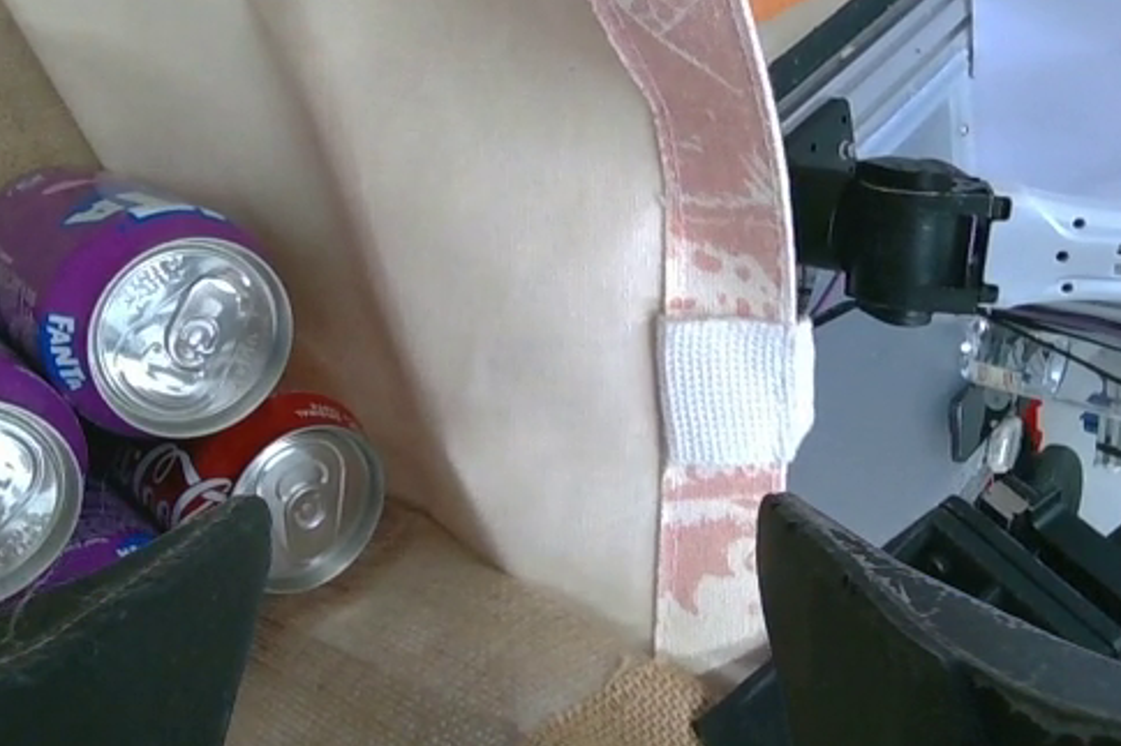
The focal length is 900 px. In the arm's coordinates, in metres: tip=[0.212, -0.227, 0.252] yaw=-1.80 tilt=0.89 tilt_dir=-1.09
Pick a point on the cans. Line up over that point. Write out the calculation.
Cans: pixel (162, 301)
Where the gripper would land: (196, 352)
Gap right in the picture ≈ -0.006 m
Gap up in the picture ≈ 0.014 m
Picture right, in the arm's axes = (cos(yaw), sin(yaw)) = (cos(-1.80), sin(-1.80)) = (-0.227, -0.974)
Picture up, in the arm's axes = (-sin(yaw), cos(yaw)) = (0.974, -0.227)
Move = gap right × picture right + gap up × picture up = -0.006 × (-0.227, -0.974) + 0.014 × (0.974, -0.227) = (0.015, 0.003) m
New position = tip + move = (0.212, -0.227) + (0.015, 0.003) = (0.227, -0.224) m
Distance to move = √(0.015² + 0.003²) = 0.015 m
Lined up before moving (within 0.02 m)? 0.015 < 0.02, so yes
